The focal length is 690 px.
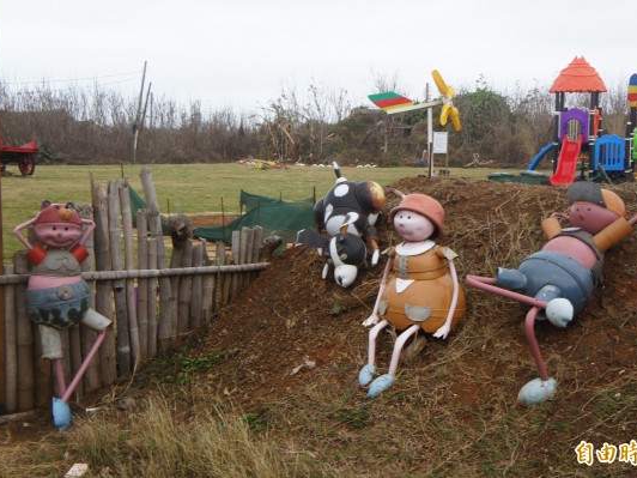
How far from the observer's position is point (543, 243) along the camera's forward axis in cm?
488

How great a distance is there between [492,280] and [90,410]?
111 inches

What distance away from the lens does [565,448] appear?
3258 mm

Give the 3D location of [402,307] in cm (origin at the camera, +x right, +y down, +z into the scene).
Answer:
(53, 43, 437)

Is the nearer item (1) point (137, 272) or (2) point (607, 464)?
(2) point (607, 464)

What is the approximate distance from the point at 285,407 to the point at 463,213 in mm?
2338

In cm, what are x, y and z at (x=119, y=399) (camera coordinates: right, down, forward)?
(-142, 114, 496)

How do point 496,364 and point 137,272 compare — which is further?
point 137,272

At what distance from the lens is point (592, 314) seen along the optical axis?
4.07 m

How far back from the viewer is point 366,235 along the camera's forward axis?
18.1 ft

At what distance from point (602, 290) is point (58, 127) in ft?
109

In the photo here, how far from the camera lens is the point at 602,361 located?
146 inches

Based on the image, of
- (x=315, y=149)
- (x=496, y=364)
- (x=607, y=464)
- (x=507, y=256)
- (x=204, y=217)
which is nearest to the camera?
(x=607, y=464)

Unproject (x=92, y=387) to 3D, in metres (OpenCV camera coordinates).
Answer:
(-1.66, 1.09, 5.10)

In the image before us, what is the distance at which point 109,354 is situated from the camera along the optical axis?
17.0 ft

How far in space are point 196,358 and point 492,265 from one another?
236 centimetres

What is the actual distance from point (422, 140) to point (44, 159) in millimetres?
16747

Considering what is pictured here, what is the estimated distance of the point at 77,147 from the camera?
3292 centimetres

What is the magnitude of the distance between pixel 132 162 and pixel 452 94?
25641 millimetres

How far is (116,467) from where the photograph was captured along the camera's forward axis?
12.1ft

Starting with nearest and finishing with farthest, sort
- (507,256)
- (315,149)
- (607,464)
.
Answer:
(607,464) → (507,256) → (315,149)

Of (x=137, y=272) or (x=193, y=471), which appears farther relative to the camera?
(x=137, y=272)

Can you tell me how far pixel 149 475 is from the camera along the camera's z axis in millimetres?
3514
